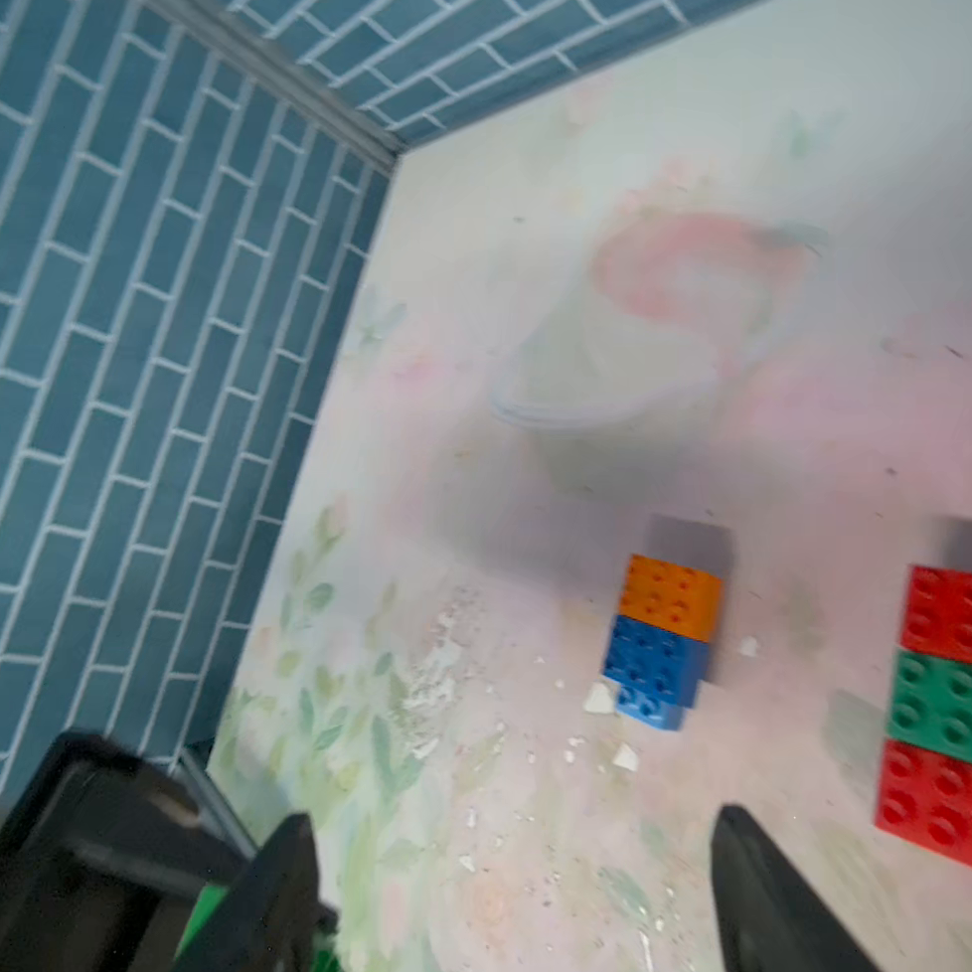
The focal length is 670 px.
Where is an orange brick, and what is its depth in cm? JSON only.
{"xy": [668, 595], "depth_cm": 35.2}
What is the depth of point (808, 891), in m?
0.075
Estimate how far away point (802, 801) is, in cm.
31.5
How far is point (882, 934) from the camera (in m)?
0.279
